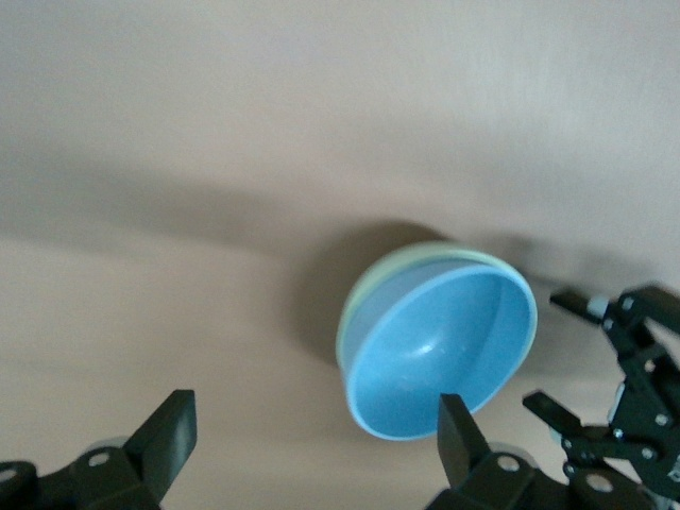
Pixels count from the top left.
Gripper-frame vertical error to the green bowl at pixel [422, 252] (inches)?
2.3 in up
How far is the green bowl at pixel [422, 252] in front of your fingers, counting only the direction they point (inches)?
about 3.8 in
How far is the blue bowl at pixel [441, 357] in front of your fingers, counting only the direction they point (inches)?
about 6.0 in
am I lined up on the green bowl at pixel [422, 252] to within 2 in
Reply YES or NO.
NO
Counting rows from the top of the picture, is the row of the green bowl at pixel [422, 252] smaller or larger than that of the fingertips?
smaller
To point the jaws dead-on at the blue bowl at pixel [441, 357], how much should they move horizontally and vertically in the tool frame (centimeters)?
8.6 cm to the right; 2.7 cm down
